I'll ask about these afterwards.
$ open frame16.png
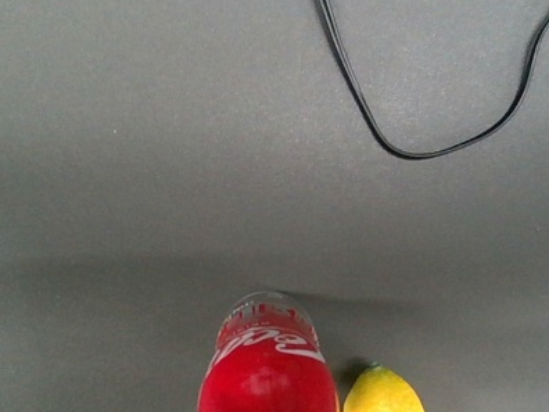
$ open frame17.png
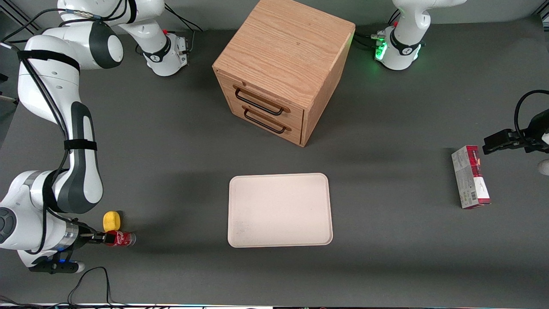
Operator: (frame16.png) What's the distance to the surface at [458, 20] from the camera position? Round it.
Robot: 12 inches.
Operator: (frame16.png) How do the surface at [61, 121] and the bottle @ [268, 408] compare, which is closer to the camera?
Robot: The bottle @ [268, 408].
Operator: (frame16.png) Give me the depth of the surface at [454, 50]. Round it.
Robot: 12 inches.
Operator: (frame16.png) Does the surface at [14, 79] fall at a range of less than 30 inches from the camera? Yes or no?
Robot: Yes.
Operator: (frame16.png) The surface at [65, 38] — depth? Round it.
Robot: 12 inches.
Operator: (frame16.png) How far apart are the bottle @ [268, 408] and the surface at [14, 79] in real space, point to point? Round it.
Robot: 9 inches.
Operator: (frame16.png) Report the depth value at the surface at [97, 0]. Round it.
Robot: 12 inches.
